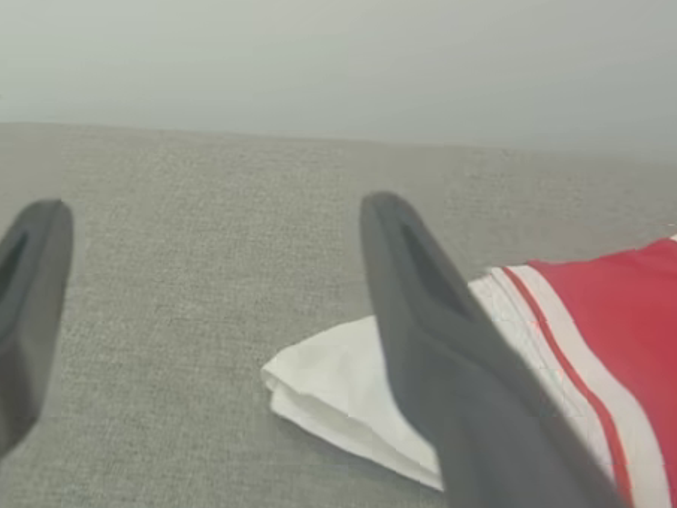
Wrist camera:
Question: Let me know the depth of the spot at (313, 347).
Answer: 28.4 centimeters

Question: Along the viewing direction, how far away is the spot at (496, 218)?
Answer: 39.0 centimeters

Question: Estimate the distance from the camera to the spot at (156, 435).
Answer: 25.8 centimeters

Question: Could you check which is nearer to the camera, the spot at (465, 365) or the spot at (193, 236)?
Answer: The spot at (465, 365)

